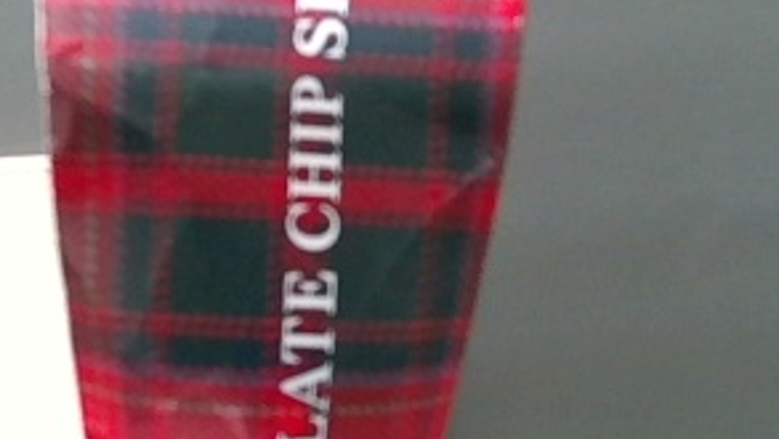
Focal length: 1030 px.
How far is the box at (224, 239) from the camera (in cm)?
7.6
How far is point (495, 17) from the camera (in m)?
0.074
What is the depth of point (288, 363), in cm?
7.7
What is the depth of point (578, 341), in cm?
51.4
